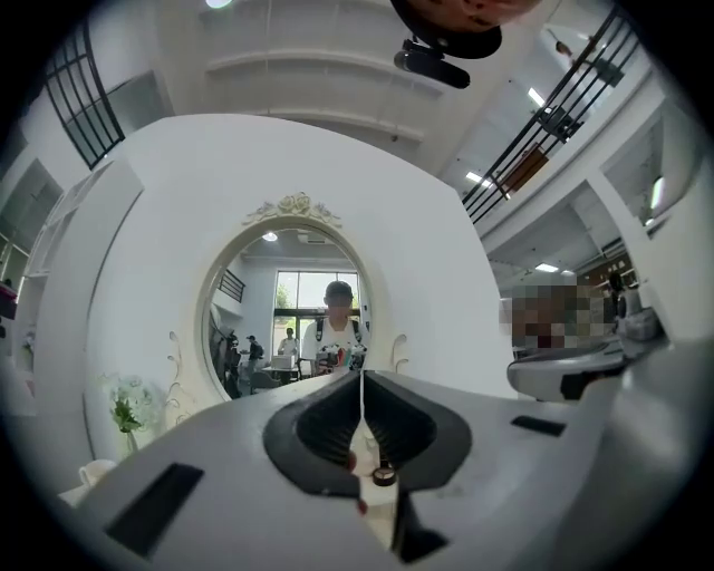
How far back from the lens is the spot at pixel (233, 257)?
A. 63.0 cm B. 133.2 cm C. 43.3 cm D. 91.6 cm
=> C. 43.3 cm
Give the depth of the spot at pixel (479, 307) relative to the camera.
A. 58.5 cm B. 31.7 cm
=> A. 58.5 cm
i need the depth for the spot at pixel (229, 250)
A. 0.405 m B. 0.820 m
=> A. 0.405 m
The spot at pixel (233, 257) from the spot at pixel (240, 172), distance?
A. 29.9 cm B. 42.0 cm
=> B. 42.0 cm
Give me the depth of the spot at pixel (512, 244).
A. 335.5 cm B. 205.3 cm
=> B. 205.3 cm
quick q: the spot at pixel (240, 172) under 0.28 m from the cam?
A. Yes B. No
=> B. No
